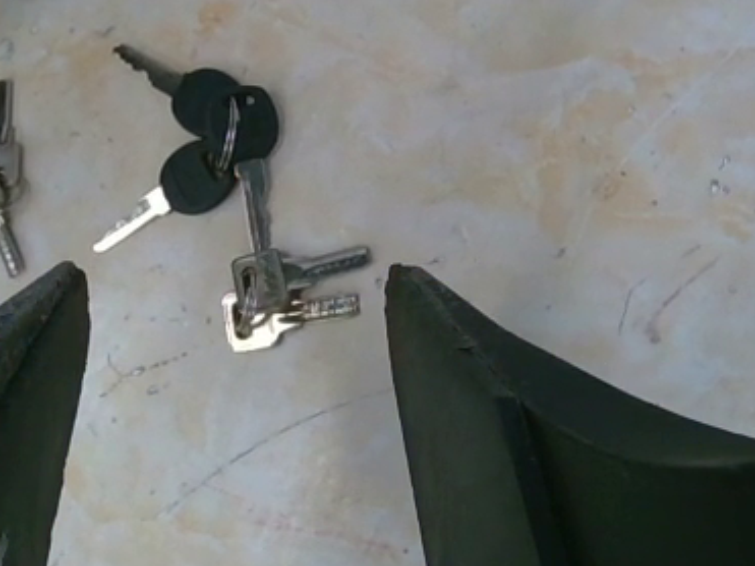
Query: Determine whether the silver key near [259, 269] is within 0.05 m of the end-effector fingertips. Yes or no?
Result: no
